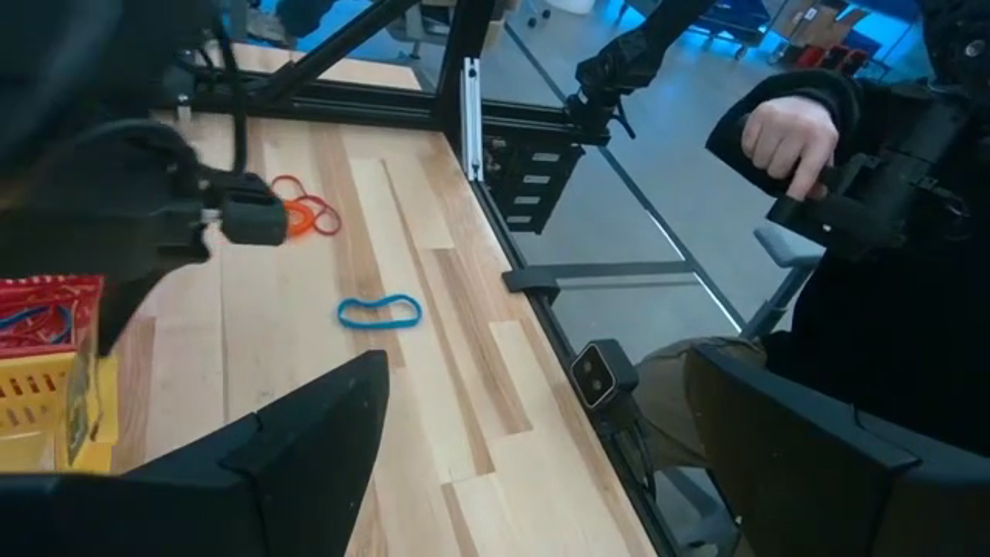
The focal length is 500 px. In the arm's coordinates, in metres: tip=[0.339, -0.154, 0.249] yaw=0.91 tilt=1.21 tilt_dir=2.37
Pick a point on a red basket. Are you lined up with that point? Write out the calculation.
Red basket: pixel (50, 302)
Going straight down, the gripper lands: below the picture
Error right in the picture ≈ -0.272 m
Error up in the picture ≈ 0.184 m
Picture right, in the arm's axes = (cos(yaw), sin(yaw)) = (cos(0.91), sin(0.91)) = (0.614, 0.790)
Picture up, in the arm's axes = (-sin(yaw), cos(yaw)) = (-0.790, 0.614)
Move = error right · picture right + error up · picture up = -0.272 · (0.614, 0.790) + 0.184 · (-0.790, 0.614) = (-0.312, -0.102) m
Goal = tip + move = (0.339, -0.154) + (-0.312, -0.102) = (0.027, -0.256) m
Distance to move = √((-0.312)² + (-0.102)²) = 0.328 m
Lined up (within 0.02 m)? 0.328 ≥ 0.02, so no
